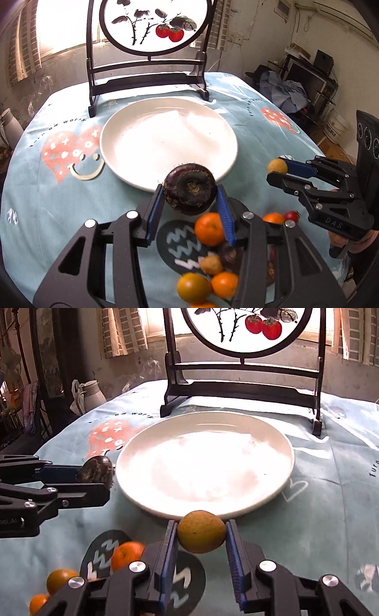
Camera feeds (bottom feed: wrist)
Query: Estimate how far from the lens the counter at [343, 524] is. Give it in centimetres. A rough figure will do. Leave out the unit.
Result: 19
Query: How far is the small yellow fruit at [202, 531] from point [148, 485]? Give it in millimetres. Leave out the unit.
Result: 194
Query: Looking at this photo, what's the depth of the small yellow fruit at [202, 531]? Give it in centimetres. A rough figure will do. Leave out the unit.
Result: 10
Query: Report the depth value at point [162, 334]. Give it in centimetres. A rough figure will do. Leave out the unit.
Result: 105
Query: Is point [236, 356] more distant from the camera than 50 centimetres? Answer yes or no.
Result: No
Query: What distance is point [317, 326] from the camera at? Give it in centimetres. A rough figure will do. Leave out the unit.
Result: 69
